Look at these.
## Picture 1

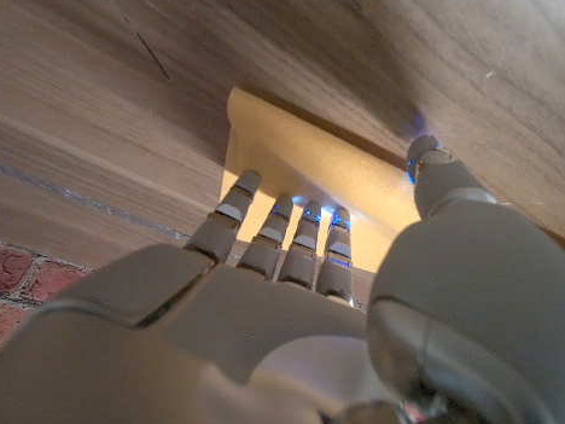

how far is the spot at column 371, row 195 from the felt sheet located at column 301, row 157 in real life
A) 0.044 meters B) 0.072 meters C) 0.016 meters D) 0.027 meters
A
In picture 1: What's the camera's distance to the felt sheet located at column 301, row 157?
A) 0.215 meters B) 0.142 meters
B
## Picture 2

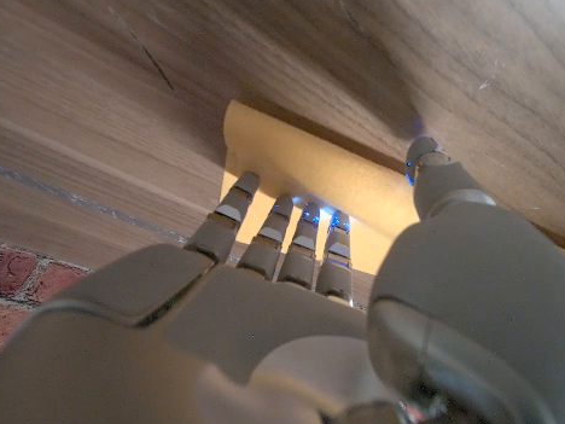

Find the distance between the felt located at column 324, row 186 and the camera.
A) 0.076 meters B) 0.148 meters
B
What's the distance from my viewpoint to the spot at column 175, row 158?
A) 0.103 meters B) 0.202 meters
B
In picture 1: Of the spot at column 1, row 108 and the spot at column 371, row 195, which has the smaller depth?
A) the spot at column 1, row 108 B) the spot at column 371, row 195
B
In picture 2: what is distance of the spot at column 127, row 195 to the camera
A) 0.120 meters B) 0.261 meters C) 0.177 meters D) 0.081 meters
B
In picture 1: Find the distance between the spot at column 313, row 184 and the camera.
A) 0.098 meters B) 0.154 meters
B
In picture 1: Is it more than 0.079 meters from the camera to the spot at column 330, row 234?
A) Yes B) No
A
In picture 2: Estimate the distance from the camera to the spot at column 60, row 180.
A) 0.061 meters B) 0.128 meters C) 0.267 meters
C
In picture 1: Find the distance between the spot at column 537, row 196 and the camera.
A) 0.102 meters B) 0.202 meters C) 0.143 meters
C
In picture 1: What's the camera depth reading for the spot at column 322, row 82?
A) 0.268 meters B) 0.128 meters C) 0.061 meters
B
